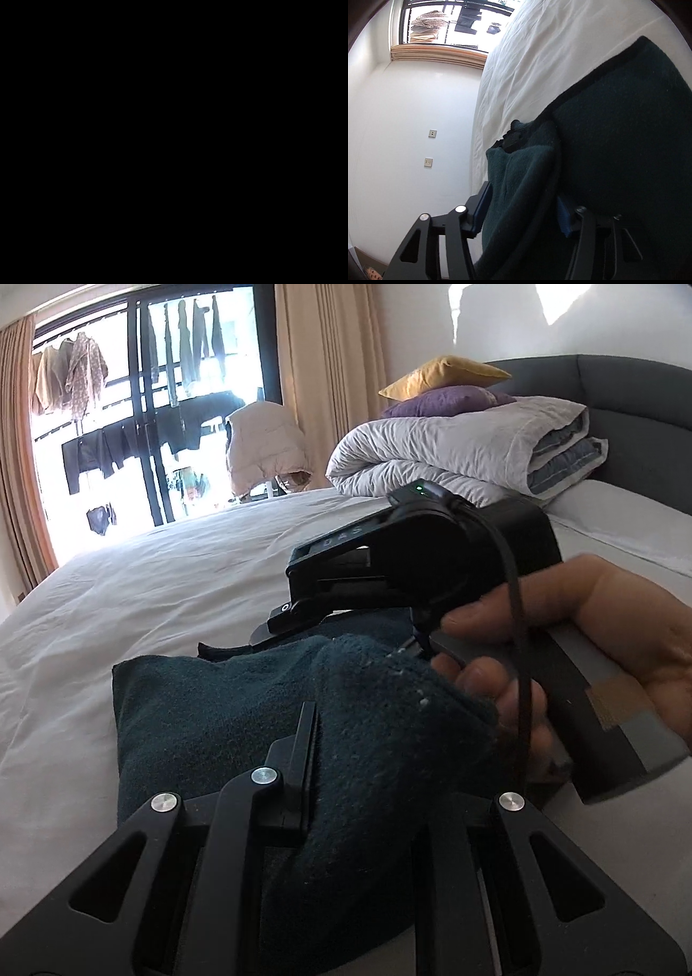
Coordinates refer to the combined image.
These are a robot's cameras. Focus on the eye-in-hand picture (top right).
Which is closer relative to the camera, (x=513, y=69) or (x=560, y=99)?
(x=560, y=99)

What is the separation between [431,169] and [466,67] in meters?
1.928

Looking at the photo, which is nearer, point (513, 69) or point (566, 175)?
point (566, 175)

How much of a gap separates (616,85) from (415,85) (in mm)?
2307

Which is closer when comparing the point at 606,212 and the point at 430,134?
the point at 606,212

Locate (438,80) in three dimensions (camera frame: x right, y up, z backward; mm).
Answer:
(-1303, 1099, -1623)

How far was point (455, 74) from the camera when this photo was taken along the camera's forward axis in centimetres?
183.5

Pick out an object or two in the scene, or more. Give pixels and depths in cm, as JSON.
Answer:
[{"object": "garment", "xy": [627, 150], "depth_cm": 6.5}]

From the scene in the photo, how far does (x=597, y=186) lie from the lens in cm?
8.2

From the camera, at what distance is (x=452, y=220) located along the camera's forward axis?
0.062 meters

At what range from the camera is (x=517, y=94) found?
24.5 centimetres

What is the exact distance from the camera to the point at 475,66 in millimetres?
2091

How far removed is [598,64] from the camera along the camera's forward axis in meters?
0.093

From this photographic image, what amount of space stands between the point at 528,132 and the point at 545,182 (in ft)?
0.241

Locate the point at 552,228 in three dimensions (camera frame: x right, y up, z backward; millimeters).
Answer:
(27, -63, -90)

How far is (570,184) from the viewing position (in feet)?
0.337

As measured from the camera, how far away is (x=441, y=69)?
173.2cm
